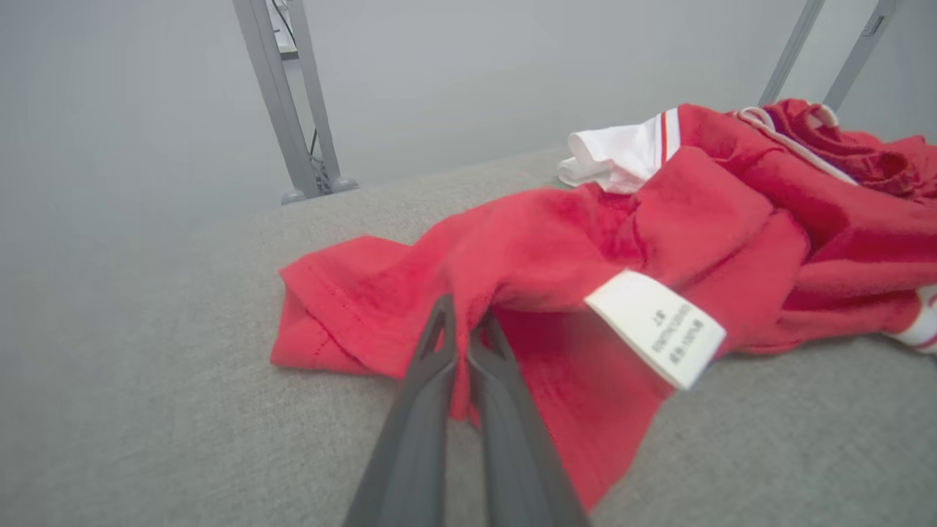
Query: Is the white label more than 0.021 m wide, edge to edge? Write 1 for yes and 0 for no.
Result: 1
Query: Tell me which of the white label and the garment at (779, 280) sits nearer to the lens. Answer in a sentence.
Result: I'd say the white label.
Query: Let me check the distance from the garment at (779, 280) to the white label at (671, 334). Tell me briefly.
Result: Approximately 0.084 m.
